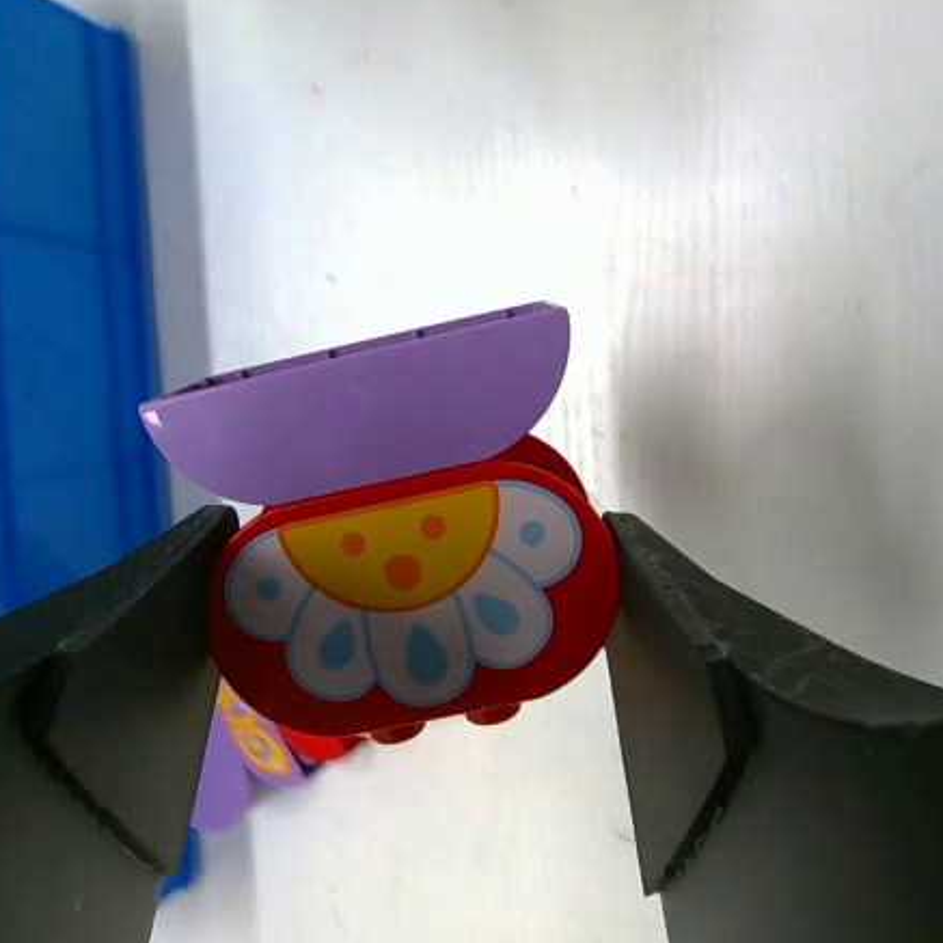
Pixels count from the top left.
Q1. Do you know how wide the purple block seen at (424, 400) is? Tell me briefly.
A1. I'd put it at 2.0 centimeters.

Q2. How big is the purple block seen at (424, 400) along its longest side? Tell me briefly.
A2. My estimate is 5.9 centimeters.

